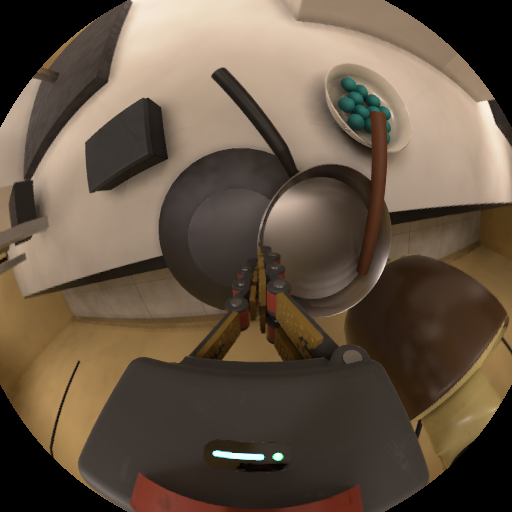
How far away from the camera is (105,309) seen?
55.03 inches

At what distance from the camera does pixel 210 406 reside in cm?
3.1

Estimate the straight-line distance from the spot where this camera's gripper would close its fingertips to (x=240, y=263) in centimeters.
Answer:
11.7

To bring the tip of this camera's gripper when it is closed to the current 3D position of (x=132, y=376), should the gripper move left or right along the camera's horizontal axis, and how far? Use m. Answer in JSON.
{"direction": "left", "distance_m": 0.042}

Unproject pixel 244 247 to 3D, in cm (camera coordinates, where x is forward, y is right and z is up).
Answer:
(27.2, -1.8, 1.3)

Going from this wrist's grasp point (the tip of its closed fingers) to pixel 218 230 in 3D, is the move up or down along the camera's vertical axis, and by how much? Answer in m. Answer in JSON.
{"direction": "up", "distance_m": 0.056}

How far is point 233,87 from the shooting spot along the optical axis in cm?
12.9

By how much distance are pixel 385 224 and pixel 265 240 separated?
215 mm

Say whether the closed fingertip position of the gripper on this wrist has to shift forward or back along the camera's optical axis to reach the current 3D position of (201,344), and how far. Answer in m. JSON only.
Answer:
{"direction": "back", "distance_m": 0.096}

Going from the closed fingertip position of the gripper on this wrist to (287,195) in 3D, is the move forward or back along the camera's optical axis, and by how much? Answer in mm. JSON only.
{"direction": "forward", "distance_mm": 72}

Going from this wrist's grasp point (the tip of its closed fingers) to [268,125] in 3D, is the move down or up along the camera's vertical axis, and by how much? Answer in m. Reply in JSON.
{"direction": "up", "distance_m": 0.164}

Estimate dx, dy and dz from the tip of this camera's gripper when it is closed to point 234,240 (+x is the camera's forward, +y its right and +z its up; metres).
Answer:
(0.100, -0.037, 0.040)

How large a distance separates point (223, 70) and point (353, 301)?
399 mm

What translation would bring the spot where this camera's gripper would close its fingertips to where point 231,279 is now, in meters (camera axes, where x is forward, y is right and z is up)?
(0.124, -0.045, -0.024)

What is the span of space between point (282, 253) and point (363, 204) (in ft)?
0.572

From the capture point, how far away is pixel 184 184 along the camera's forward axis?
246mm

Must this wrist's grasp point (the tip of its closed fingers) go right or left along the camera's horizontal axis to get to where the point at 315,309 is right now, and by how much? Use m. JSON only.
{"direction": "right", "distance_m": 0.099}

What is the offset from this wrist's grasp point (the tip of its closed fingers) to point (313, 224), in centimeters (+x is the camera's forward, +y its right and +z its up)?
(8.9, 8.7, 6.5)

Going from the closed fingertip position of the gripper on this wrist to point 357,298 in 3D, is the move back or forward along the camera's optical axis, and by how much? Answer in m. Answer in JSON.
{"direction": "forward", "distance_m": 0.101}

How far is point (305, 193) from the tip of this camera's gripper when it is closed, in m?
0.151
